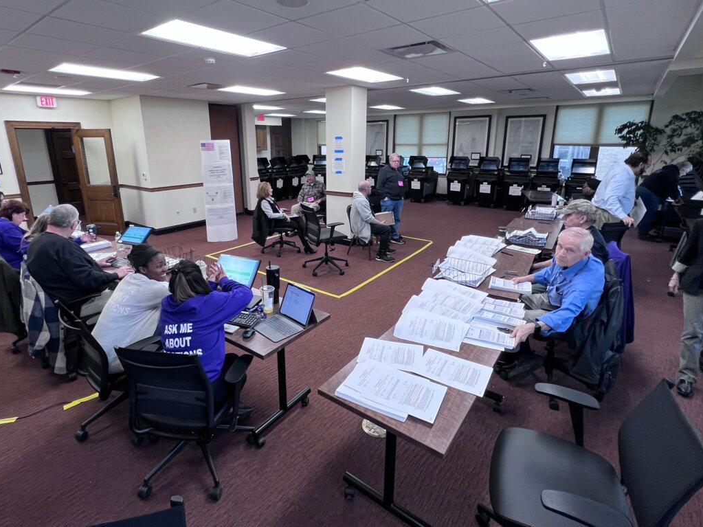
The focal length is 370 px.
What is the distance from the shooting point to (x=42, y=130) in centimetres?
796

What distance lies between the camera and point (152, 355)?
1667 millimetres

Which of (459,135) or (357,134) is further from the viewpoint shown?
(459,135)

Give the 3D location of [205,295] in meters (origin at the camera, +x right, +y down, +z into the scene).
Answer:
(-0.77, 0.17, 1.93)

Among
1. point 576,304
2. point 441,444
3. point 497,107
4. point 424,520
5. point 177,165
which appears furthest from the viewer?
point 497,107

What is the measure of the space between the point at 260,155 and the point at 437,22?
37.0 feet

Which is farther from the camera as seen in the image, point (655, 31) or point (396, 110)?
point (396, 110)

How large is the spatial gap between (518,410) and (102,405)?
9.89ft

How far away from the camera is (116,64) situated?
4120mm

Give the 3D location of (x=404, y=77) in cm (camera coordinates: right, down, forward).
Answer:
(75, -268, 541)

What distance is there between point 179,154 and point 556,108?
363 inches

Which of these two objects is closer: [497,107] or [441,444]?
[441,444]

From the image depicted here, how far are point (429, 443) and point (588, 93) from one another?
8.72 m

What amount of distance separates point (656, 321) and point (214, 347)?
4423 mm

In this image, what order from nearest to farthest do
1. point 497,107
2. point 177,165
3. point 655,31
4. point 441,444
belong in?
point 441,444
point 655,31
point 177,165
point 497,107

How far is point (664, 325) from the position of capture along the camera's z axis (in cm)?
398

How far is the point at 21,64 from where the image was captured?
13.0 ft

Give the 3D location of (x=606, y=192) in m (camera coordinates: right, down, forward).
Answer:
(2.82, -0.79, 4.30)

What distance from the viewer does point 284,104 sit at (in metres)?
8.89

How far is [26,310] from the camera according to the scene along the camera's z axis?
2.77 metres

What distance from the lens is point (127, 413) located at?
2574 millimetres

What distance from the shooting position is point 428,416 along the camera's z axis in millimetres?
1492

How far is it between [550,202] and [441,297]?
5.83 m
